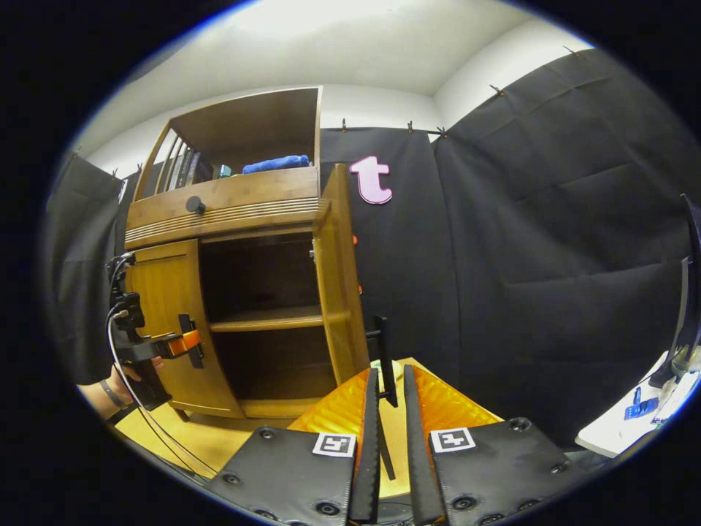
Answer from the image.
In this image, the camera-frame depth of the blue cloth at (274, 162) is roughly 52.1 centimetres.
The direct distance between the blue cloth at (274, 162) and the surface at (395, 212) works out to 74.2 centimetres.
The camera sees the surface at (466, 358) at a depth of 98.1 centimetres.
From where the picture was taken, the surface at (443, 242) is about 112.0 centimetres away.
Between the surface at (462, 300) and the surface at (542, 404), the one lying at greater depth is the surface at (462, 300).
